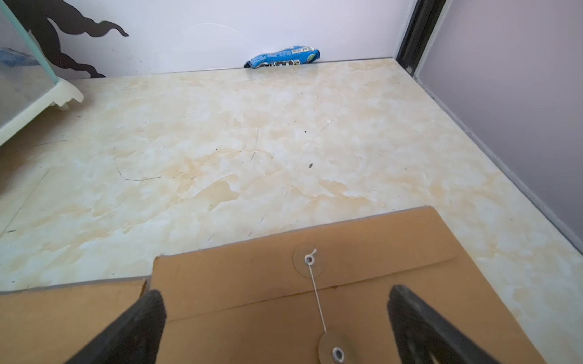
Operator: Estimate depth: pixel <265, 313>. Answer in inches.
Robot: approximately 6.2 inches
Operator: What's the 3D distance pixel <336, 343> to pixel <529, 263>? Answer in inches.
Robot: approximately 6.4 inches
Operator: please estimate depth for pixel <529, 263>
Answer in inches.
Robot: approximately 7.6 inches
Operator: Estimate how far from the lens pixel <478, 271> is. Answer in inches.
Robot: approximately 7.2 inches
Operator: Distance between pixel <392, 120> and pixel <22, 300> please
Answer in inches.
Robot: approximately 14.9 inches
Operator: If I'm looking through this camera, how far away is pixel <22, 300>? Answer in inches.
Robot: approximately 6.0 inches
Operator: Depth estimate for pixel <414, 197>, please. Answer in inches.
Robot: approximately 8.9 inches
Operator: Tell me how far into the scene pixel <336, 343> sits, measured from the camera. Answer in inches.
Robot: approximately 5.9 inches
